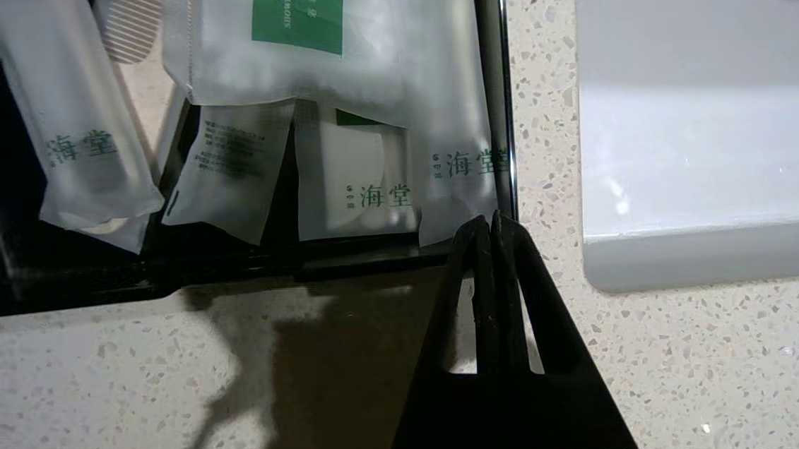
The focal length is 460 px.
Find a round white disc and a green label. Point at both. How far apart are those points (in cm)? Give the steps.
Round white disc: at (350, 175), depth: about 18.0 cm
Green label: at (297, 39), depth: about 14.9 cm
Difference across the image: about 4.1 cm
Depth difference = 18.0 - 14.9 = 3.1 cm
Distance = sqrt(difference across the image^2 + depth difference^2) = sqrt(4.1^2 + 3.1^2) = 5.1 cm
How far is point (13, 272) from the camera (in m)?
0.18
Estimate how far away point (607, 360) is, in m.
0.23
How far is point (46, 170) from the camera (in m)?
0.17
